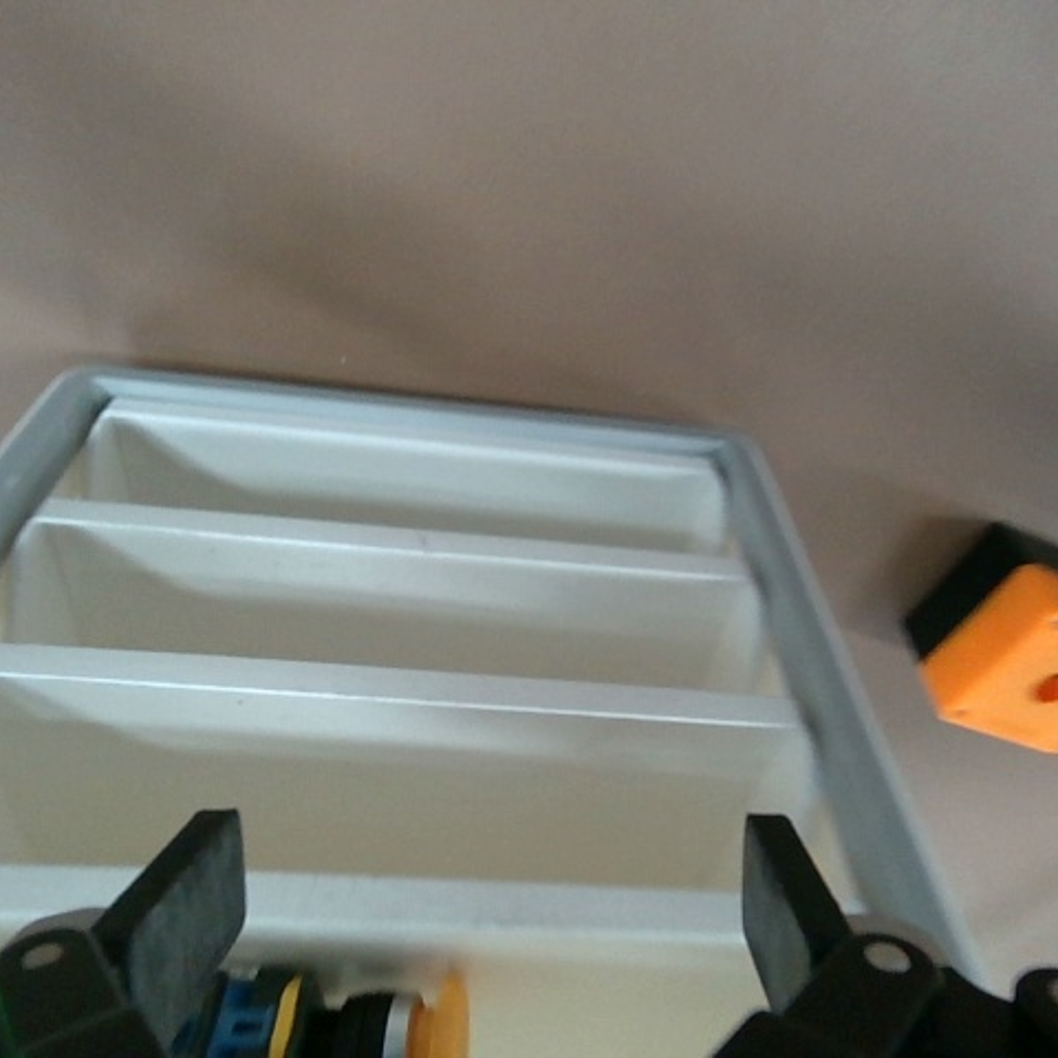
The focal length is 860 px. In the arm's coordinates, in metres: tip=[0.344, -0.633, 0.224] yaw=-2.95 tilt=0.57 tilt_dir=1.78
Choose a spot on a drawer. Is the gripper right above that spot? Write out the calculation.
Drawer: at (563, 915)
Where the gripper would land: (512, 345)
Offset right in the image ≈ 0.014 m
Offset up in the image ≈ -0.044 m
Image right, in the arm's axes = (cos(yaw), sin(yaw)) = (cos(-2.95), sin(-2.95)) = (-0.982, -0.190)
Image up, in the arm's axes = (-sin(yaw), cos(yaw)) = (0.190, -0.982)
Move = offset right × image right + offset up × image up = 0.014 × (-0.982, -0.190) + (-0.044) × (0.190, -0.982) = (-0.022, 0.041) m
Target = tip + move = (0.344, -0.633) + (-0.022, 0.041) = (0.322, -0.592) m
Length of the move = √((-0.022)² + 0.041²) = 0.047 m
Lined up (within 0.02 m)? 0.047 ≥ 0.02, so no
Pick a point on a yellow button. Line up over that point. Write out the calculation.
Yellow button: at (422, 1019)
Where the gripper would land: (512, 345)
Offset right in the image ≈ -0.022 m
Offset up in the image ≈ -0.071 m
Image right, in the arm's axes = (cos(yaw), sin(yaw)) = (cos(-2.95), sin(-2.95)) = (-0.982, -0.190)
Image up, in the arm's axes = (-sin(yaw), cos(yaw)) = (0.190, -0.982)
Move = offset right × image right + offset up × image up = -0.022 × (-0.982, -0.190) + (-0.071) × (0.190, -0.982) = (0.008, 0.074) m
Target = tip + move = (0.344, -0.633) + (0.008, 0.074) = (0.352, -0.559) m
Length of the move = √(0.008² + 0.074²) = 0.074 m
Lined up before the move (within 0.02 m)? 0.074 ≥ 0.02, so no
